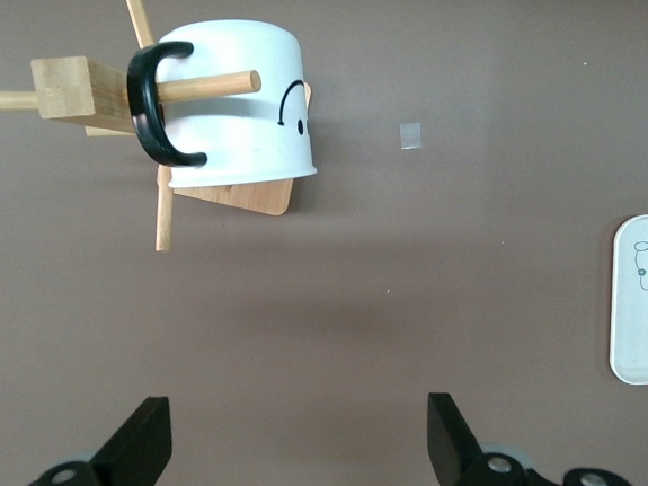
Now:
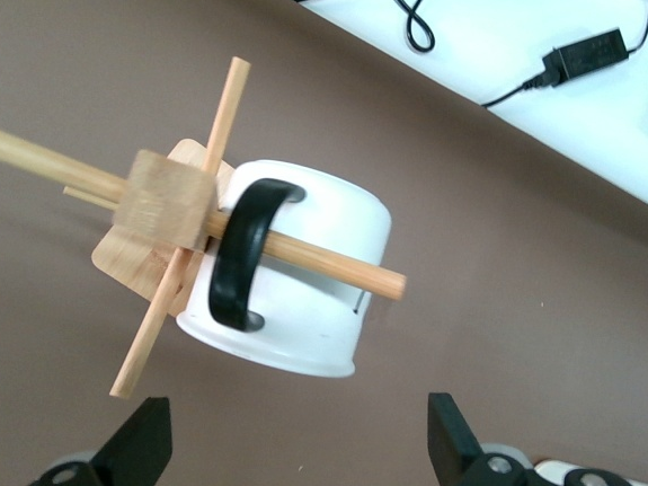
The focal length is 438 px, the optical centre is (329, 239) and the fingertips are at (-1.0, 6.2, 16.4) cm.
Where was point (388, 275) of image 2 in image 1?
[242, 74]
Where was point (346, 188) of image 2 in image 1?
[233, 25]
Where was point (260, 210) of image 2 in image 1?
[143, 69]
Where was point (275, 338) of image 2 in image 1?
[221, 164]
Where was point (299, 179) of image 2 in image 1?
[187, 34]
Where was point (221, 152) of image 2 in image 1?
[150, 38]
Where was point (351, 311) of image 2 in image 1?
[276, 124]
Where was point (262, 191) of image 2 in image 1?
[143, 55]
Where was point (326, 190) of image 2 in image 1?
[213, 33]
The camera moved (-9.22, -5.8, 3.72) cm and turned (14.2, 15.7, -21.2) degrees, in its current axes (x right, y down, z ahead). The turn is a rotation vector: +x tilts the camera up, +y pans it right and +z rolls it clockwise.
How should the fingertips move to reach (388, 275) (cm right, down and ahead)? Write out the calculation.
In image 1: (242, 74)
Lens distortion: small
With the camera's turn undone = (242, 74) rotated by (-14.2, -15.7, 21.2) degrees = (169, 138)
Disparity in x = 169 - 388 = -219 px
Pixels from centre = 169 - 329 = -160 px
Depth = (focal length × move right - pixels from centre × move ahead) / disparity = (438 × (-9.22) - (-160) × 3.72) / (-219) = (-4038.36 - (-595.2)) / (-219) = -3443.16 / (-219) = 15.7 cm
Right of the camera = (x - centre x) × depth / focal length = (388 - 329) × 15.7 / 438 = 2.1 cm
Down from the camera = (y - centre y) × depth / focal length = (275 - 239) × 15.7 / 438 = 1.3 cm
From the fingertips = (right, down, depth) - fingertips = (2.1, 1.3, 15.7) - (-1.0, 6.2, 16.4) = (3.1, -4.9, -0.7) cm
Between the fingers? no
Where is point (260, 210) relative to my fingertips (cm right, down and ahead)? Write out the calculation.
In image 1: (143, 69)
Lens distortion: small
With the camera's turn undone = (143, 69) rotated by (-14.2, -15.7, 21.2) degrees = (70, 88)
Disparity in x = 70 - 260 = -190 px
Pixels from centre = 70 - 329 = -259 px
Depth = (focal length × move right - pixels from centre × move ahead) / disparity = (438 × (-9.22) - (-259) × 3.72) / (-190) = (-4038.36 - (-963.48)) / (-190) = -3074.88 / (-190) = 16.2 cm
Right of the camera = (x - centre x) × depth / focal length = (260 - 329) × 16.2 / 438 = -2.6 cm
Down from the camera = (y - centre y) × depth / focal length = (210 - 239) × 16.2 / 438 = -1.1 cm
From the fingertips = (right, down, depth) - fingertips = (-2.6, -1.1, 16.2) - (-1.0, 6.2, 16.4) = (-1.6, -7.3, -0.2) cm
Between the fingers? no
